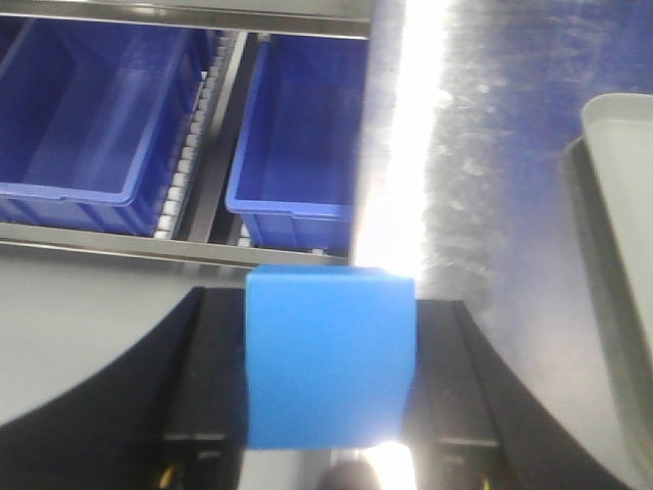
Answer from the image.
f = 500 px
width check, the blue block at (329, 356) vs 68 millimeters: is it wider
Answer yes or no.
No.
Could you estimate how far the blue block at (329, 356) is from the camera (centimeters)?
10.0 centimeters.
